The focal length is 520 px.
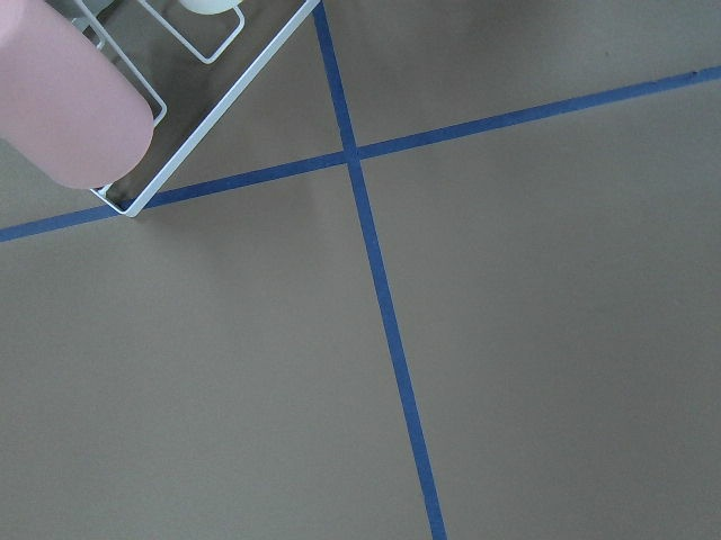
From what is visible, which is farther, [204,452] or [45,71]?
[204,452]

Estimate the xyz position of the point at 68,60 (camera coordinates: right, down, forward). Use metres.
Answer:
(-0.153, -0.111, 0.272)

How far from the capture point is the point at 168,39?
40.2cm

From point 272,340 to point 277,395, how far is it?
40 mm

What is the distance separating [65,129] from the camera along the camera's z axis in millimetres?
288

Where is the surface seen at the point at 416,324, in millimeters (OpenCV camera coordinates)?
(40, 38, 384)

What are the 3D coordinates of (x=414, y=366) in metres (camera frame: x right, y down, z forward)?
(0.039, 0.068, 0.382)

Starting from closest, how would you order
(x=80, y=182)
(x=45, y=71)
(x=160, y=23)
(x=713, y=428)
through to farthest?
(x=45, y=71) < (x=80, y=182) < (x=713, y=428) < (x=160, y=23)

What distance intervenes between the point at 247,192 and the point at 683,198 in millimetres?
323

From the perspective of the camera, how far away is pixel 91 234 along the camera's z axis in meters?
0.394

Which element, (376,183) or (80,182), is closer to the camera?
(80,182)

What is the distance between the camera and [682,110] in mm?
390

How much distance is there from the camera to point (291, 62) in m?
0.400

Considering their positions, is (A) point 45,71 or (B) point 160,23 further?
(B) point 160,23

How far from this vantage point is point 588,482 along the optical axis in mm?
372

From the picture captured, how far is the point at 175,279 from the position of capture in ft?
1.280

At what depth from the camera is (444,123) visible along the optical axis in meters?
0.394

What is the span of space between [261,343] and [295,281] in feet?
0.170

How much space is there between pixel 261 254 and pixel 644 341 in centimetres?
28.6

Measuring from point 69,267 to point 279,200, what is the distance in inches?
6.53

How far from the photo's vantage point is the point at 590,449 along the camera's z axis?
0.374m

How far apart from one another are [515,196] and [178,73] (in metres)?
0.272

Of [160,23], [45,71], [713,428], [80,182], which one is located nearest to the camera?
[45,71]
